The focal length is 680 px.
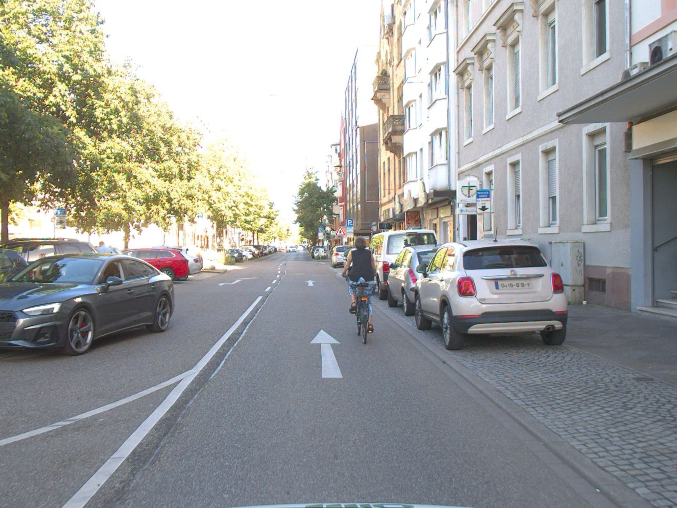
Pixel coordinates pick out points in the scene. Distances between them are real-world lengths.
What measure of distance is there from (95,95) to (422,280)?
14.7 meters

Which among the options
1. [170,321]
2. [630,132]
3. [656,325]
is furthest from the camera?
[630,132]

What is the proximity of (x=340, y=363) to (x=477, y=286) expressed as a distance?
2323 millimetres

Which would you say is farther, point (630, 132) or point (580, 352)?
point (630, 132)

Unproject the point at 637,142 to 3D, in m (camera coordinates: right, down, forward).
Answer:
(5.68, -2.03, 13.13)

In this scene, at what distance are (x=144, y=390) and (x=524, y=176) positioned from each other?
15625mm

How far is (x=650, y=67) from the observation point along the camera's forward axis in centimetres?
1008

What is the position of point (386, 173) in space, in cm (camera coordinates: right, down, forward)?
(372, -586, 5249)

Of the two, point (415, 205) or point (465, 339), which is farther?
point (415, 205)

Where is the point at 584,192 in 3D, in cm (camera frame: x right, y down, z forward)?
(578, -138, 1619)

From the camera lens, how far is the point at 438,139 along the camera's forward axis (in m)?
31.3

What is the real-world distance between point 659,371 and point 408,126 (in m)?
34.4

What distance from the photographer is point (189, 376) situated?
802 cm

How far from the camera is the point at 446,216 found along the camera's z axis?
31.9 m

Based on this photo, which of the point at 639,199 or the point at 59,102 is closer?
the point at 639,199

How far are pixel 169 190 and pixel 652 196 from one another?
29.8 meters

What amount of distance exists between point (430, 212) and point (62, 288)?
90.0 feet

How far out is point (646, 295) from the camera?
13323mm

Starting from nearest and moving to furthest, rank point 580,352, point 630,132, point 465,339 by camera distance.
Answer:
point 580,352, point 465,339, point 630,132

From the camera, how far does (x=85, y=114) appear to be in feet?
79.6

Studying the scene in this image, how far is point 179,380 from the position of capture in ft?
25.5

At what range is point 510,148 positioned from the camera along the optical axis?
852 inches

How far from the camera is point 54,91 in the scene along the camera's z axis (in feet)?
68.0
